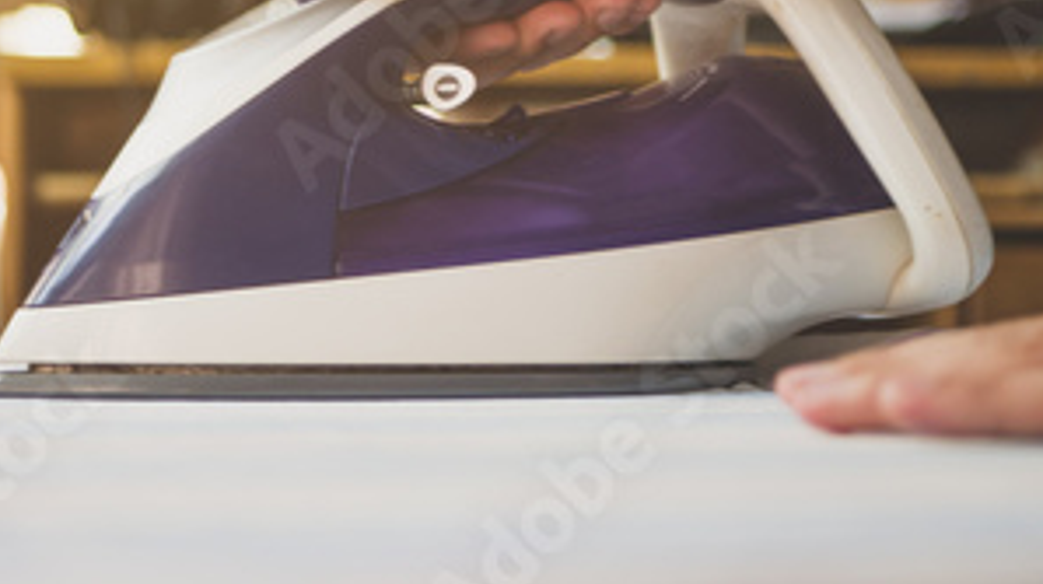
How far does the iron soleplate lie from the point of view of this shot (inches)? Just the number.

28.1

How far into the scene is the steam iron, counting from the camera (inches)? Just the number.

29.3

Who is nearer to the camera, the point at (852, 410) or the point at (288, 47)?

point at (852, 410)

